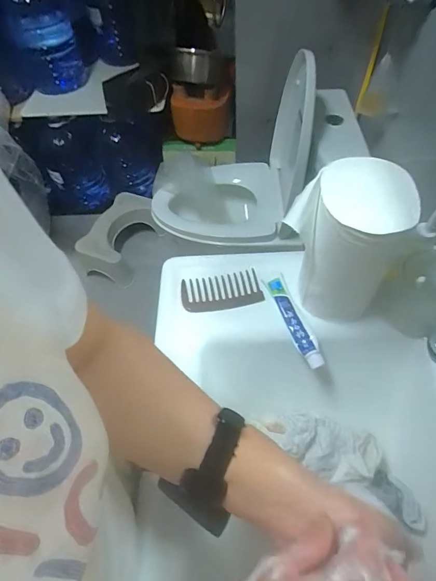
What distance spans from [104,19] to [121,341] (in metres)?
1.98

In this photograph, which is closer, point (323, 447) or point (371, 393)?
point (323, 447)

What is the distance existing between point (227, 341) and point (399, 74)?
0.89m

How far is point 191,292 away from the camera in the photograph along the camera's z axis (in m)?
0.57

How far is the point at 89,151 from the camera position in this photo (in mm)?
1764

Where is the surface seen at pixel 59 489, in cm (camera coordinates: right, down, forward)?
(-6.3, 8.0, 14.8)

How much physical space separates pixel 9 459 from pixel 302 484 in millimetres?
235

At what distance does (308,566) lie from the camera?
0.830 feet

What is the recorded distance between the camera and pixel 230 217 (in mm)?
1417

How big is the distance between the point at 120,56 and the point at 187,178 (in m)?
0.86

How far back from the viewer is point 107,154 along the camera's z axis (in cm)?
175.1

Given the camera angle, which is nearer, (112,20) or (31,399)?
(31,399)

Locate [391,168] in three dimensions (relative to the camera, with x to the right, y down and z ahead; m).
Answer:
(0.201, -0.141, 0.429)

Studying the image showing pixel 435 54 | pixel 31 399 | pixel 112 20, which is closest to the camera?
pixel 31 399

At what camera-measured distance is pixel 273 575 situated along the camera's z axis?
0.826ft

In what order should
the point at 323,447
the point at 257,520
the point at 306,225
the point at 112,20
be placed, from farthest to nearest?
1. the point at 112,20
2. the point at 323,447
3. the point at 306,225
4. the point at 257,520

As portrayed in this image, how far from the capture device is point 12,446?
0.457 ft

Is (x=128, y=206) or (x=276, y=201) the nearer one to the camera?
(x=276, y=201)

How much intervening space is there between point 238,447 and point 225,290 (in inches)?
12.25

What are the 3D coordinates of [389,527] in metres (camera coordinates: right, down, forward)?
(0.134, 0.186, 0.289)

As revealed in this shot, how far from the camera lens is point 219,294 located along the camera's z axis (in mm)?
573

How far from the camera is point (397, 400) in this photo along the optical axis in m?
0.52

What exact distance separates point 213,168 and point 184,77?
0.58m
